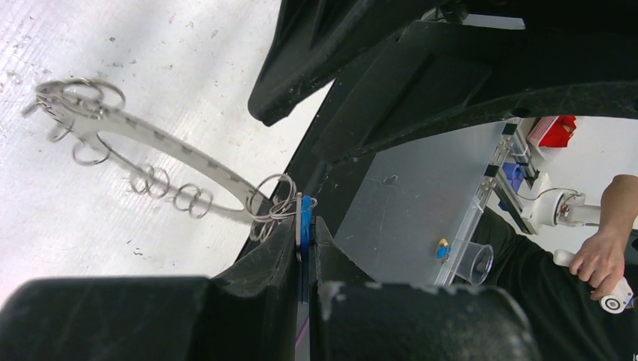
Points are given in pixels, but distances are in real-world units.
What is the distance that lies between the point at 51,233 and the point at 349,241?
376 mm

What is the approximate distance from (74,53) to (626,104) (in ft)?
1.131

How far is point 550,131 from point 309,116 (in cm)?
225.6

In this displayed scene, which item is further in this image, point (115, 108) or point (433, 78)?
point (115, 108)

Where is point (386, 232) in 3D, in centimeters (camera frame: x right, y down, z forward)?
(12.3, 8.6, 58.1)

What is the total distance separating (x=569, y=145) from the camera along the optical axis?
6.842 ft

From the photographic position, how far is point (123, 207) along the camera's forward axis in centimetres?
31.0

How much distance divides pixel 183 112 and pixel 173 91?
0.071ft

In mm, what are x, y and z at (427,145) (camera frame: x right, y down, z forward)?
(206, -73, 605)

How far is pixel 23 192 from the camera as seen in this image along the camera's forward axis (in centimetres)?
26.2

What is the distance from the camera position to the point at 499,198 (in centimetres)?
86.9

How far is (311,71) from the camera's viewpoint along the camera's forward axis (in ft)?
0.335

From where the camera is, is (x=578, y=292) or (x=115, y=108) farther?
(x=578, y=292)

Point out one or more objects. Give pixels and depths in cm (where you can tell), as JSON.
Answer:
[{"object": "flat grey metal keyring", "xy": [174, 147]}, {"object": "blue plastic-headed key", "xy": [305, 214], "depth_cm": 12.0}]

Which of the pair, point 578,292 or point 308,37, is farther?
point 578,292

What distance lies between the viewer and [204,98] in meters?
0.336

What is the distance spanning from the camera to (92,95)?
27.6cm

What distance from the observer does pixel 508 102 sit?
0.108 meters
